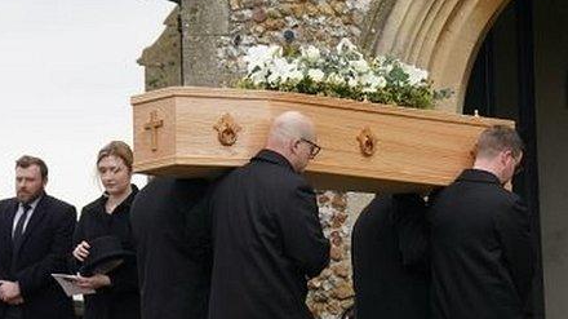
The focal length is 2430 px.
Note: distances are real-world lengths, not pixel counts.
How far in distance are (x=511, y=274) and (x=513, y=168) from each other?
0.46 metres

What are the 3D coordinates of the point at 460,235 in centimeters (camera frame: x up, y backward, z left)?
(-32, -1026, -74)

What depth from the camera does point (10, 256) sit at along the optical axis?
13814 millimetres

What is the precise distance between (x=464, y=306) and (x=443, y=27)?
2.30 m

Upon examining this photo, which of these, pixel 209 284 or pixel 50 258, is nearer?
pixel 209 284

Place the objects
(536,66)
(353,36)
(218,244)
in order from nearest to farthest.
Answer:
(218,244) < (353,36) < (536,66)

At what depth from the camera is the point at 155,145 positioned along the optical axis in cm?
980

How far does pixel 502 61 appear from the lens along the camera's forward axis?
13915mm

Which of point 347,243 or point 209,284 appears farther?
point 347,243

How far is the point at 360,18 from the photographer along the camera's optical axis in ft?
39.6

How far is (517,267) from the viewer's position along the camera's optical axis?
10.4 metres

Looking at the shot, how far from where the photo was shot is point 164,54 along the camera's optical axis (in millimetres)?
13303

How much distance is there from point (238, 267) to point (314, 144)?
584 millimetres

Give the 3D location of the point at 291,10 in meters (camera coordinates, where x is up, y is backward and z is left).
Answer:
(0.74, -12.18, -0.04)

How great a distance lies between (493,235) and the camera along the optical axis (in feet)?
33.7

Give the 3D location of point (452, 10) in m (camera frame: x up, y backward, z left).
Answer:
(0.74, -12.20, -0.84)

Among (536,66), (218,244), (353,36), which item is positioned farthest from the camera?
(536,66)

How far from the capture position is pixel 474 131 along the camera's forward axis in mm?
10639

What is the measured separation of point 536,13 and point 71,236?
10.7ft

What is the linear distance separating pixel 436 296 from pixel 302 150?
41.9 inches

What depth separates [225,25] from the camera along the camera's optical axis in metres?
12.2

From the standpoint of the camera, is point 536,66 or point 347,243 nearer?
point 347,243

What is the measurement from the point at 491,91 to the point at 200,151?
3471 mm
